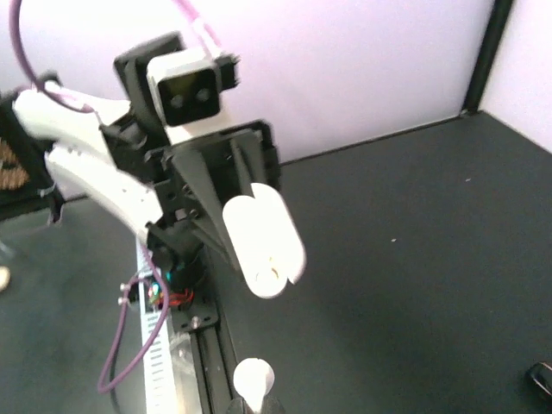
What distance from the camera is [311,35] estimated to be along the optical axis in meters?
0.741

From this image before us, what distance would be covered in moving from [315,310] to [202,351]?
0.176 meters

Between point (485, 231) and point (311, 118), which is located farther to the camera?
point (311, 118)

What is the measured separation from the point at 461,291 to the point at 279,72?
1.714ft

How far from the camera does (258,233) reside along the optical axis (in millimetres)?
224

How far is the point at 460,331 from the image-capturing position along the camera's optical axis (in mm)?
529

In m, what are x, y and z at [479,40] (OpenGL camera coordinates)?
(0.457, 0.375, -0.876)

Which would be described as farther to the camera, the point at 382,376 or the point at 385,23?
the point at 385,23

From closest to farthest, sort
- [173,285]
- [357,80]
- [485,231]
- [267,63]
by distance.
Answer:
[173,285] → [485,231] → [267,63] → [357,80]

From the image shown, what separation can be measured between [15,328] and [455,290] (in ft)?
2.271

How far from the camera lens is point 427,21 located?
80.2cm

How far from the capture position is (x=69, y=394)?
1.598ft

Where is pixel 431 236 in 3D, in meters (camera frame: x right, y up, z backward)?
(0.261, -0.050, -0.653)

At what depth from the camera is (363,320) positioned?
0.549m

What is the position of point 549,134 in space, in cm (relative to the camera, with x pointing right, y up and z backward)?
(56.3, 15.1, -81.3)

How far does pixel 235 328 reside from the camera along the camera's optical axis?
55.1 centimetres

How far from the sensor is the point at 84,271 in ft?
2.111

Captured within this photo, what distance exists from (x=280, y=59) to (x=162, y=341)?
56.9 centimetres

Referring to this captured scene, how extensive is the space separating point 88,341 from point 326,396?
1.172 feet

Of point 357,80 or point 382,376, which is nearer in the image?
point 382,376

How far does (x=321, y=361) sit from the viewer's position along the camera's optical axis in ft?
1.668

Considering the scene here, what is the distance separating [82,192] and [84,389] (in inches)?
17.42

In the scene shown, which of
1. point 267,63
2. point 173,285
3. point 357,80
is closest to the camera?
point 173,285
